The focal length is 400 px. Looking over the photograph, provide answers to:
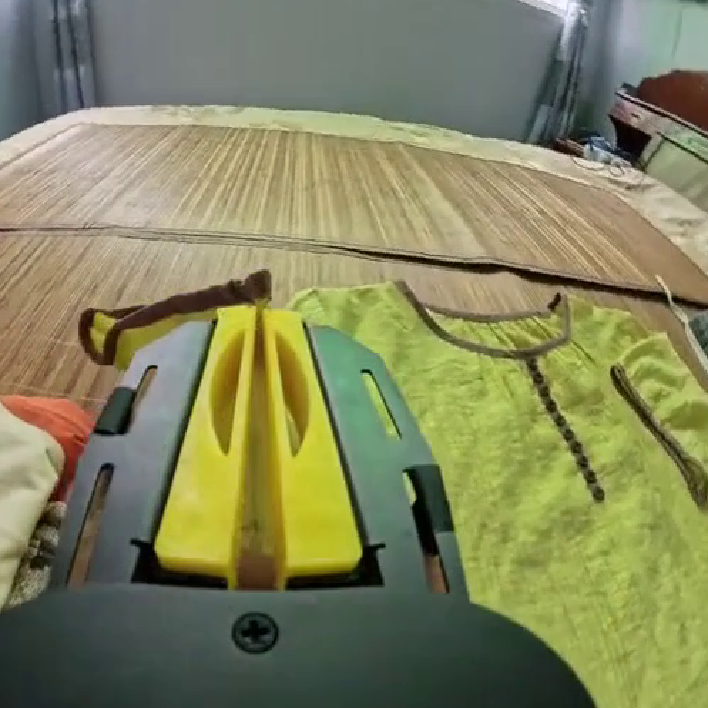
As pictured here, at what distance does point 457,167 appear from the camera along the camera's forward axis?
1005mm

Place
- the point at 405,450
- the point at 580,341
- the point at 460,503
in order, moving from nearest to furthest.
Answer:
the point at 405,450 → the point at 460,503 → the point at 580,341

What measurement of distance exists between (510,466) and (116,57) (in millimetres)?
2397

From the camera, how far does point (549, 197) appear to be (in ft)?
3.20

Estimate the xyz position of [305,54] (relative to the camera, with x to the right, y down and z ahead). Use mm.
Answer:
(-165, -1495, 1688)

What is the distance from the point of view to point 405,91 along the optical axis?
1864mm

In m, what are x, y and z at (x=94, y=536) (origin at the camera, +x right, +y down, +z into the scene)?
(-0.045, 0.035, 0.059)

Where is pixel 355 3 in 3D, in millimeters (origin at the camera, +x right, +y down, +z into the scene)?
(116, -1707, 1554)

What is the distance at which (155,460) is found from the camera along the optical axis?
71 mm

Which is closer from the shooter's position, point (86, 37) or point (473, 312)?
point (473, 312)

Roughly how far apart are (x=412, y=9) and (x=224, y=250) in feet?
6.51

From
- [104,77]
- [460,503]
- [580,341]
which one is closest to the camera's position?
[460,503]

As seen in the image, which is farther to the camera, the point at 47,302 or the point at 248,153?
the point at 248,153

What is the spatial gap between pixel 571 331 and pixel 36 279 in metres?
0.69

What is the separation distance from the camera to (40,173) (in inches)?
24.23

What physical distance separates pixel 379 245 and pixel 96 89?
2103 mm

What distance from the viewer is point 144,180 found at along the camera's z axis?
0.64m

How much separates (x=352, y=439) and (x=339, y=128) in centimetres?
124.4

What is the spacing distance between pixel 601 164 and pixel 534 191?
883mm

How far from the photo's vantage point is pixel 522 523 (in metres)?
0.31

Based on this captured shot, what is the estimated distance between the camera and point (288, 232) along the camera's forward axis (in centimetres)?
56.7

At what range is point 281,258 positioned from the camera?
0.52 m

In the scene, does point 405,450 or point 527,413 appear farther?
point 527,413
